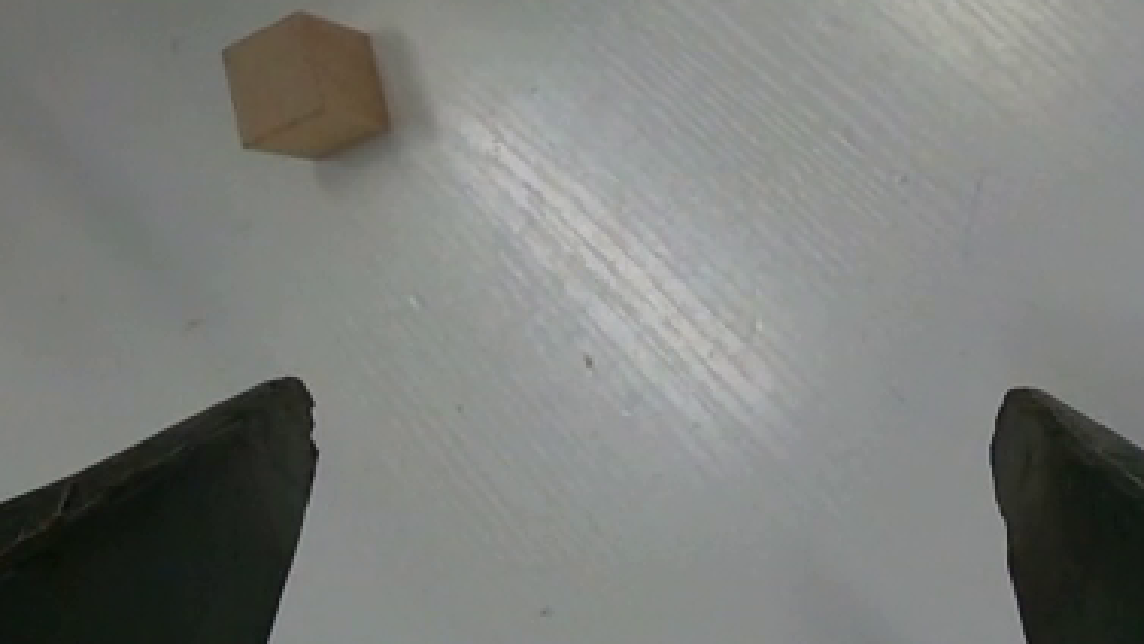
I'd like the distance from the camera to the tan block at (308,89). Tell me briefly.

The distance between the lens and the tan block at (308,89) is 31.9 cm.

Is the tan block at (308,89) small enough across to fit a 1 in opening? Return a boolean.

false

